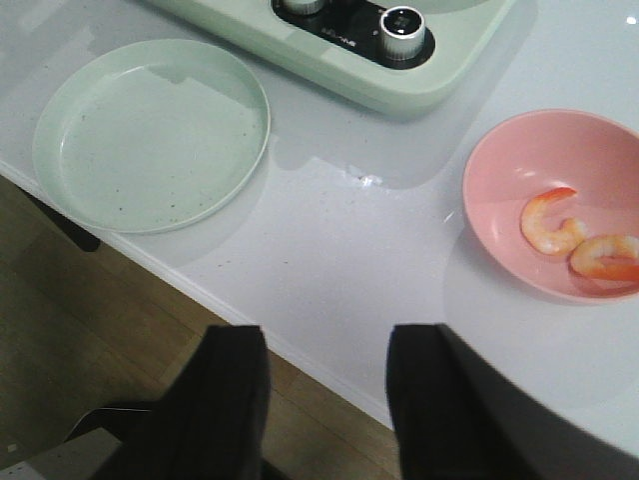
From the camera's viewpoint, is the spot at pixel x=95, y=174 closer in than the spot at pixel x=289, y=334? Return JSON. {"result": false}
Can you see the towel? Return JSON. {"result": false}
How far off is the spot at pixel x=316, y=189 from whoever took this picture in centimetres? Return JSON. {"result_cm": 38.5}
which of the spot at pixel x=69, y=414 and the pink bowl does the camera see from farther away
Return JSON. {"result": "spot at pixel x=69, y=414"}
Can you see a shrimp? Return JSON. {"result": true}
